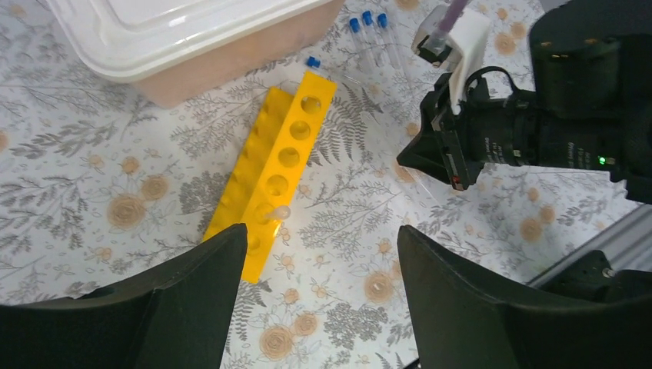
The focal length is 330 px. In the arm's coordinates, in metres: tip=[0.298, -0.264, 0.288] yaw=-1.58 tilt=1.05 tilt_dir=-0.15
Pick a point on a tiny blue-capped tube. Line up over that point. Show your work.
Tiny blue-capped tube: pixel (386, 30)
Going straight down, the gripper lands at: (273, 237)
Offset right in the image ≈ 0.158 m
Offset up in the image ≈ 0.308 m
Image right, in the arm's axes = (cos(yaw), sin(yaw)) = (cos(-1.58), sin(-1.58)) = (-0.009, -1.000)
Image up, in the arm's axes = (-sin(yaw), cos(yaw)) = (1.000, -0.009)
Move = offset right × image right + offset up × image up = 0.158 × (-0.009, -1.000) + 0.308 × (1.000, -0.009) = (0.307, -0.161) m
Goal = tip + move = (0.298, -0.264) + (0.307, -0.161) = (0.605, -0.425) m
Distance to move = √(0.307² + (-0.161)²) = 0.347 m
Lined up before the move (within 0.02 m)? 0.347 ≥ 0.02, so no
